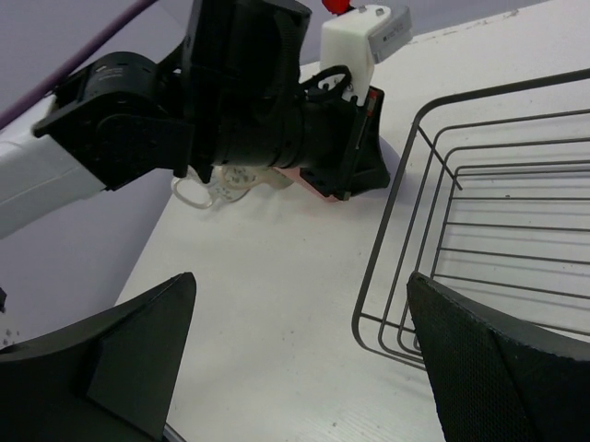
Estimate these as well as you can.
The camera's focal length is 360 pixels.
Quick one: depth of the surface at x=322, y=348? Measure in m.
0.433 metres
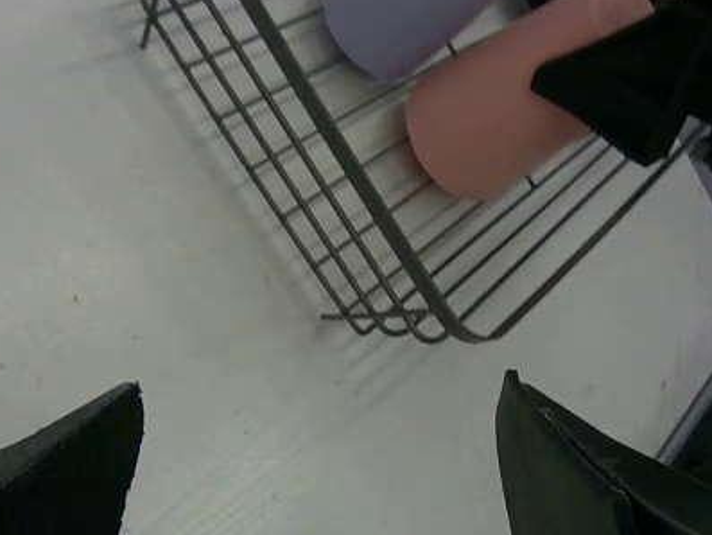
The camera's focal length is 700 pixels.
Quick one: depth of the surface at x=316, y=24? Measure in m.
0.447 metres
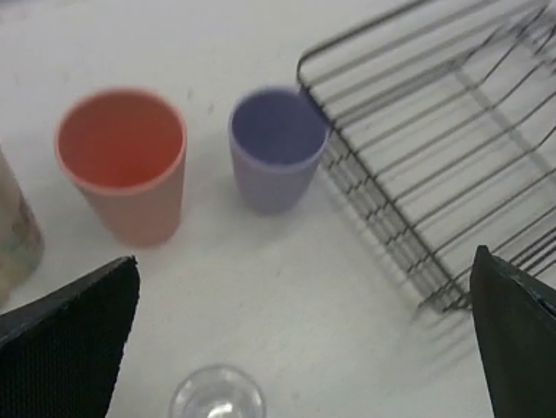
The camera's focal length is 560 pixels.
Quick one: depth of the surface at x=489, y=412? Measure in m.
0.452 metres
